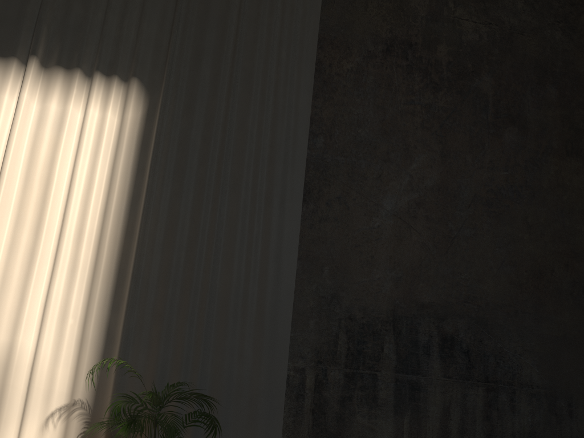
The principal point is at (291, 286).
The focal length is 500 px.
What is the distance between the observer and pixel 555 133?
6.24m

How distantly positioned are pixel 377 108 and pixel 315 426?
3710mm

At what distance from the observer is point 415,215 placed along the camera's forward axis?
570cm

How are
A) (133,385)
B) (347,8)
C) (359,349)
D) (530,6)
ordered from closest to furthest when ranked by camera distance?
(133,385) < (359,349) < (347,8) < (530,6)

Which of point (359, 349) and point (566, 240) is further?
point (566, 240)

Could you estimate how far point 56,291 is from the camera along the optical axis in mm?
4754

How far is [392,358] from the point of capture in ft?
17.4

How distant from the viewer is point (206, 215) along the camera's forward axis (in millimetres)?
5136

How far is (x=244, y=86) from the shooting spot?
18.3 ft

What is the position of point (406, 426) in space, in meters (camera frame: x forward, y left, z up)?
(5.17, -1.18, -1.44)

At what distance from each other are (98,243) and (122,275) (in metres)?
0.40

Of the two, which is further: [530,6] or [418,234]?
[530,6]

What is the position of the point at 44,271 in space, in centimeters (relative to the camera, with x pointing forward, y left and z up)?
(485, 240, 15)

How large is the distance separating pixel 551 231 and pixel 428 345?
212cm

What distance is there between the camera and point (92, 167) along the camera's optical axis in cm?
509

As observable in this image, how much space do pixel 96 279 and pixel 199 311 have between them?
1.03 metres

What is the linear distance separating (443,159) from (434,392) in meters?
2.70

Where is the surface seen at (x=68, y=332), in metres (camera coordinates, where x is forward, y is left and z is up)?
(4.70, 2.10, -0.43)

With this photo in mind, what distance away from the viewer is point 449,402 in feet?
17.4

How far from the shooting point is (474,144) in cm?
602

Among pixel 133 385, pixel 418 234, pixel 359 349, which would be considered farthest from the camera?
pixel 418 234

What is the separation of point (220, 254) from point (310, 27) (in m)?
2.96

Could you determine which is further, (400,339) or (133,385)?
(400,339)
